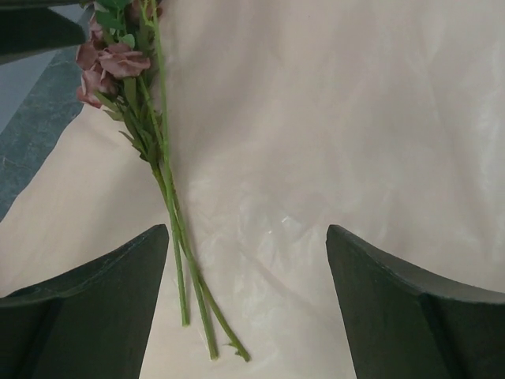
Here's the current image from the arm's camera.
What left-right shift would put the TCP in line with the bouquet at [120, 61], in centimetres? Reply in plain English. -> I need to move sideways to line up with the bouquet at [120, 61], and the move is 14 cm to the left.
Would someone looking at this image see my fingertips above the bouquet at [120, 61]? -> No.
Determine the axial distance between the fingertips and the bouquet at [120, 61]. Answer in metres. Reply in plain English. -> Looking down the gripper's axis, the fingertips are behind the bouquet at [120, 61] by 0.24 m.
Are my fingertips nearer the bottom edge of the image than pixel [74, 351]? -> No.
